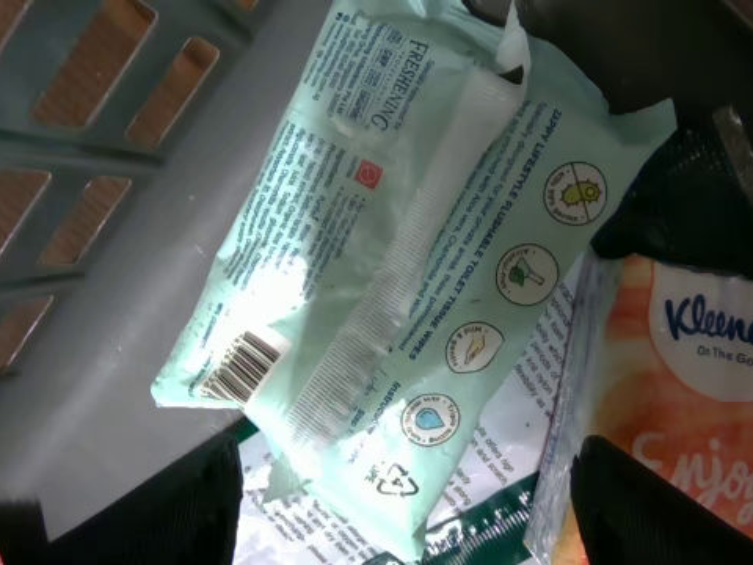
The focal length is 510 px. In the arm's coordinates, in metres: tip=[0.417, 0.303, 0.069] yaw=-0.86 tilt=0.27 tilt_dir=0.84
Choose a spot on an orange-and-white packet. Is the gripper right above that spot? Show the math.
Orange-and-white packet: at (700, 355)
Spot straight below the gripper: (400, 424)
Gap right in the picture: about 0.061 m
Gap up in the picture: about 0.017 m
Picture right, in the arm's axes = (cos(yaw), sin(yaw)) = (cos(-0.86), sin(-0.86)) = (0.652, -0.758)
Picture up, in the arm's axes = (-sin(yaw), cos(yaw)) = (0.758, 0.652)
Move = gap right * picture right + gap up * picture up = 0.061 * (0.652, -0.758) + 0.017 * (0.758, 0.652) = (0.053, -0.035) m
Goal = tip + move = (0.417, 0.303) + (0.053, -0.035) = (0.470, 0.268) m
Length of the move = sqrt(0.053^2 + (-0.035)^2) = 0.064 m
Lined up (within 0.02 m)? 0.064 >= 0.02, so no
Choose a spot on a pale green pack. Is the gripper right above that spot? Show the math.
Pale green pack: at (355, 338)
Spot straight below the gripper: (400, 424)
Gap right in the picture: about -0.010 m
Gap up in the picture: about 0.017 m
Picture right, in the arm's axes = (cos(yaw), sin(yaw)) = (cos(-0.86), sin(-0.86)) = (0.652, -0.758)
Picture up, in the arm's axes = (-sin(yaw), cos(yaw)) = (0.758, 0.652)
Move = gap right * picture right + gap up * picture up = -0.010 * (0.652, -0.758) + 0.017 * (0.758, 0.652) = (0.006, 0.019) m
Goal = tip + move = (0.417, 0.303) + (0.006, 0.019) = (0.423, 0.322) m
Length of the move = sqrt(0.006^2 + 0.019^2) = 0.01992 m
Lined up (within 0.02 m)? 0.01992 < 0.02, so yes
